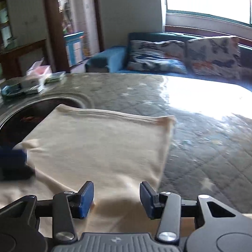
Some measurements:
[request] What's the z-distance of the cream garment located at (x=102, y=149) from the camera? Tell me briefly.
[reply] About 29.0 cm from the camera.
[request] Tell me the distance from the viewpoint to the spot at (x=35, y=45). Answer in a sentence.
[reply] I'd say 214.9 cm.
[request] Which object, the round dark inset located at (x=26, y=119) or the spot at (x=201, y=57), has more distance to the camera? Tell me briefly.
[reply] The spot at (x=201, y=57).
